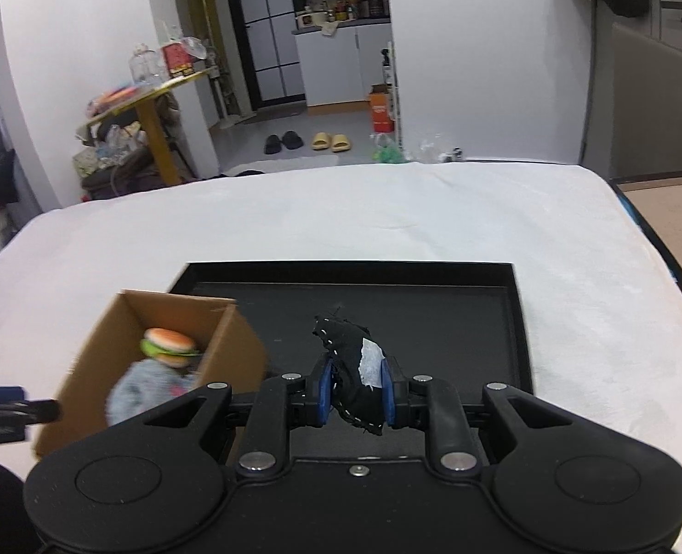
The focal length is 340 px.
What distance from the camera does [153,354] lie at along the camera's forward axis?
27.5 centimetres

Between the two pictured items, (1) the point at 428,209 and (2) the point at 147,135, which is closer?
(1) the point at 428,209

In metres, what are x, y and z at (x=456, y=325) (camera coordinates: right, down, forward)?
(0.117, 0.049, 0.332)

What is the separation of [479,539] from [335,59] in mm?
2837

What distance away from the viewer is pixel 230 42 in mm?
2611

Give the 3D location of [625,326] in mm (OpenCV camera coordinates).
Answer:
(314, 55, 280)

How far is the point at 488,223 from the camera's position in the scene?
465 millimetres

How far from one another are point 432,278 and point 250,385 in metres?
0.222

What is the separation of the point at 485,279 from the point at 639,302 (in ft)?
0.692

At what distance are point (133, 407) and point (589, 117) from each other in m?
1.849

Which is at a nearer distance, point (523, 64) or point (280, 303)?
point (280, 303)

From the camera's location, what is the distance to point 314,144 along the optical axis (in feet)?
6.511

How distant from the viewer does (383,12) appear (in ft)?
6.893

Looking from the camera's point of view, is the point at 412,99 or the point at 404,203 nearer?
the point at 404,203

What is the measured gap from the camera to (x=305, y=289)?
409 millimetres

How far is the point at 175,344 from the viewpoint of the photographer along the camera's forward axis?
0.283 metres

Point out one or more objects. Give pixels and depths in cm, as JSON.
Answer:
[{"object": "cardboard box", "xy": [238, 344], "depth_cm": 26.4}, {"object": "black tray", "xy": [514, 326], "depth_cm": 31.1}]

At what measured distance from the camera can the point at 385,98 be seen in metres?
1.929
